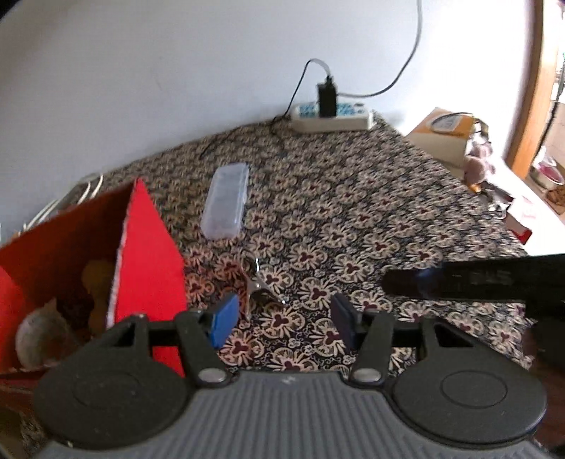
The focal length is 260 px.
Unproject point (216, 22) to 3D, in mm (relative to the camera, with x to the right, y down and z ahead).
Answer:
(-157, -446, 399)

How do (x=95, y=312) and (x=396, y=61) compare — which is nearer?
(x=95, y=312)

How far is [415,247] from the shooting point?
0.958ft

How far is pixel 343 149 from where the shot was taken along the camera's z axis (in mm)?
460

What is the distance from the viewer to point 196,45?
422 mm

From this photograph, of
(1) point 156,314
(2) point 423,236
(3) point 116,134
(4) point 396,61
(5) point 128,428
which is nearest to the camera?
(5) point 128,428

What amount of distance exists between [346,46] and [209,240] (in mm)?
551

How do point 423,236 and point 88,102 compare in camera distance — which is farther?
point 88,102

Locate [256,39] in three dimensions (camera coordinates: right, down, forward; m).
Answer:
(-0.077, -0.426, 0.451)

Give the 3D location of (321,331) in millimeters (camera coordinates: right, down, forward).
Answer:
(28, 90, 237)

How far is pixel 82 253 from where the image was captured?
0.805 feet

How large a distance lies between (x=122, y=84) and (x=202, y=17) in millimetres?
223

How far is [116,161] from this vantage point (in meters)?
0.525

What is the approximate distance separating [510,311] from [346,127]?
442 mm

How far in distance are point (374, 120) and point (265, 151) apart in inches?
10.45

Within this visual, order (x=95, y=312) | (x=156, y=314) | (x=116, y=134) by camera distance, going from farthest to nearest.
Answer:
(x=116, y=134) > (x=95, y=312) > (x=156, y=314)

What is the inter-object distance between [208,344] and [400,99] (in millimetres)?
786

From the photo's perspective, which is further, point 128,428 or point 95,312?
point 95,312

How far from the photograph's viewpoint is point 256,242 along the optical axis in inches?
12.72

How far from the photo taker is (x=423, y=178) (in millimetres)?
386

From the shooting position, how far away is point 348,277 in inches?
10.83

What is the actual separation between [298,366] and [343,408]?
0.600 ft

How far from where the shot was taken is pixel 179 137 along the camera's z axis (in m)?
0.550
